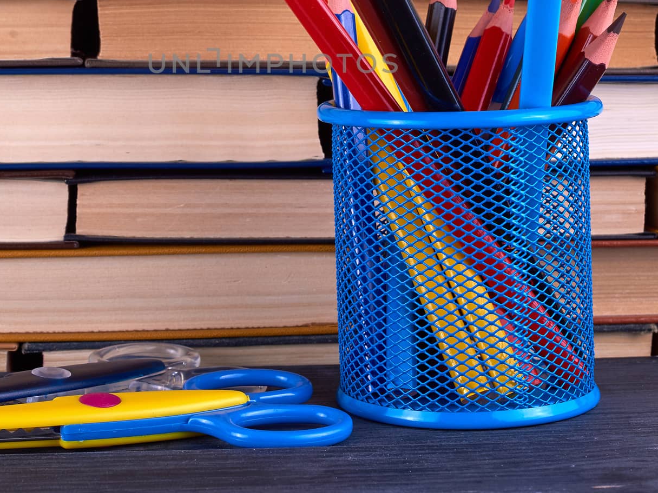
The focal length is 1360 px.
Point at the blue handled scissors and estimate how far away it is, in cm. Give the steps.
Position in the image: (229, 416)
Opposite edges: (60, 429), (349, 416)
Size in the image = sqrt((349 - 60)**2 + (429 - 416)**2) = 289 px
Actual size ~ 9.2 cm
Distance from the camera = focal length * actual size / size in the image = 1360 * 9.2 / 289 = 43.3 cm
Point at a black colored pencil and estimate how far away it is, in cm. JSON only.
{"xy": [403, 21], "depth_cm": 42.3}
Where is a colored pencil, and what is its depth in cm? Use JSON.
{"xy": [362, 32], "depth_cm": 44.5}
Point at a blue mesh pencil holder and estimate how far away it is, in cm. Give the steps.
Position in the image: (465, 265)
Opposite edges: (452, 114), (475, 426)
Size in the image = sqrt((475 - 452)**2 + (426 - 114)**2) = 313 px
Actual size ~ 10.2 cm
Distance from the camera = focal length * actual size / size in the image = 1360 * 10.2 / 313 = 44.3 cm
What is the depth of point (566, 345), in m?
0.447
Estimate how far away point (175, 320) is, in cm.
52.3
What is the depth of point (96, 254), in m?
0.515
